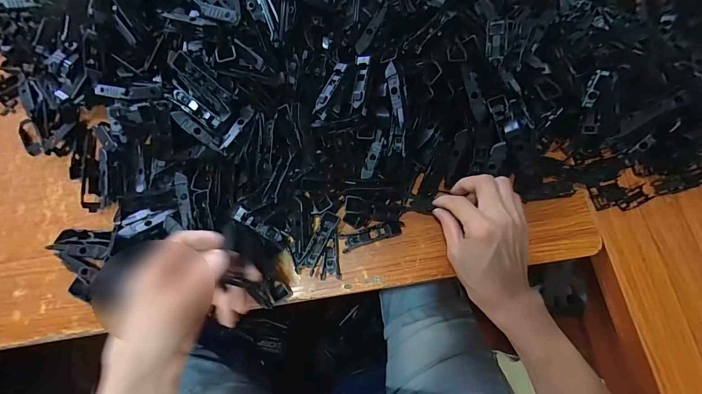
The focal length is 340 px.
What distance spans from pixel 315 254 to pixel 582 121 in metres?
0.324

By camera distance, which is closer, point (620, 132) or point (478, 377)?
point (620, 132)

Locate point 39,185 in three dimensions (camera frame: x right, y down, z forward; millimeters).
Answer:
(-367, -14, 397)

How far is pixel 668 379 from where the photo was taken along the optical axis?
1.119 feet

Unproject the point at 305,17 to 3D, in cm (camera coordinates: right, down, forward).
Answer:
(-4.9, -19.1, 36.0)

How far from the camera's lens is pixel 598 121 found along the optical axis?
0.365 meters

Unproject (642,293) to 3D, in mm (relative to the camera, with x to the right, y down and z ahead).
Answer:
(312, 104, 362)

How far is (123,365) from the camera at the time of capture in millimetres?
230

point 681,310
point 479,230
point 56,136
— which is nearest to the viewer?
point 479,230

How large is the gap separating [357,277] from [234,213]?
0.147m

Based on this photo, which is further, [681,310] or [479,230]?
[681,310]

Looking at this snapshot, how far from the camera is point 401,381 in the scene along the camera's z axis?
468mm

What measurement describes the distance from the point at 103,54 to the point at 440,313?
0.513 metres

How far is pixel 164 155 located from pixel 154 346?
0.218 m

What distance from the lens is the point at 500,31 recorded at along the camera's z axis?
13.64 inches

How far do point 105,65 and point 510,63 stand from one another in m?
0.432

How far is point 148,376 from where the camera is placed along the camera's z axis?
23.7cm

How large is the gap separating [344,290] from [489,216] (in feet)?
0.554

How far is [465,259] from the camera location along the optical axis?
0.973 feet

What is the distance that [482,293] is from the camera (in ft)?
0.958

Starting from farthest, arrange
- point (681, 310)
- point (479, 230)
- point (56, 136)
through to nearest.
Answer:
point (56, 136) → point (681, 310) → point (479, 230)

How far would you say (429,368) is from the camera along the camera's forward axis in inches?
18.01

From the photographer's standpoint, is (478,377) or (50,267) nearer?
(50,267)
